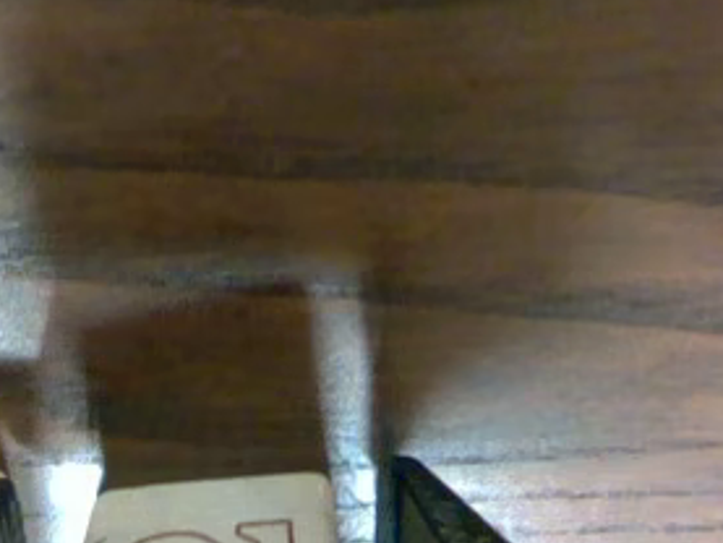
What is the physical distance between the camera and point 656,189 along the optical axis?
0.322 feet

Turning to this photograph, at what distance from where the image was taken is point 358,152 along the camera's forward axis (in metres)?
0.093

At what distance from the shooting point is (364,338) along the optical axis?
10.1cm

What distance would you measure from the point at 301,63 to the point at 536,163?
27mm

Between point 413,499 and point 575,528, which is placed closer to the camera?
point 413,499

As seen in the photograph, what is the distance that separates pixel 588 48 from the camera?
92 mm

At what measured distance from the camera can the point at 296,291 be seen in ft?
0.320

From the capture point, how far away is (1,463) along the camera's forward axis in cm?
10.1

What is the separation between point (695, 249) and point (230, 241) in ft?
0.166

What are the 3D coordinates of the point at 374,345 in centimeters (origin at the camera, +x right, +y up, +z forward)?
(0.1, -0.9, 10.1)

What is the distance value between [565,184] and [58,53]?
0.056 m

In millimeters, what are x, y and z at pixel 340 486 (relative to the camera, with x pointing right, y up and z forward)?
(-3, -27, 108)

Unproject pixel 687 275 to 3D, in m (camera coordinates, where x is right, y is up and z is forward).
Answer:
(0.035, 0.000, 0.102)

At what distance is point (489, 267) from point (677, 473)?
3.6 cm

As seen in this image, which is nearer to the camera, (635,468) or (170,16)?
(170,16)

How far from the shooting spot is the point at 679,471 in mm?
112

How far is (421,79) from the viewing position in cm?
9.1

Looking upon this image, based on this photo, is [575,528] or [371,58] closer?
[371,58]

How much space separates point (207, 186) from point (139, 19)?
1.9cm

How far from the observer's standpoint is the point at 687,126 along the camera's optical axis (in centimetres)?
9.6

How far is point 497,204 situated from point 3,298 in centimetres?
5.7
